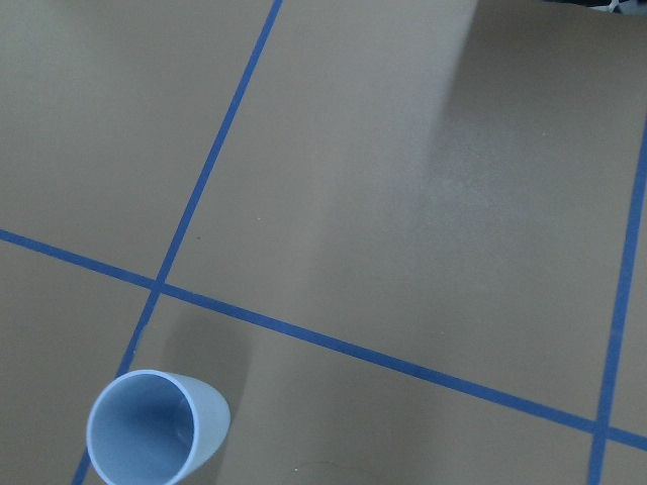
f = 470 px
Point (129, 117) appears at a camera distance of fifty-one centimetres.
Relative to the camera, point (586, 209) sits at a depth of forty-two centimetres.
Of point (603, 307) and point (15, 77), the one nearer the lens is point (603, 307).
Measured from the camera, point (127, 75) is fifty-three centimetres away.
